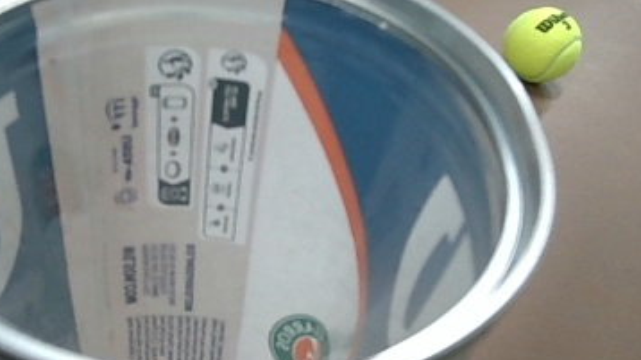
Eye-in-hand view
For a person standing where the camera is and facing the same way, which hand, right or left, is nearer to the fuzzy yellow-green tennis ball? Right.
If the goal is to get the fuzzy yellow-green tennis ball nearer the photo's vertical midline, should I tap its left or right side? Right.
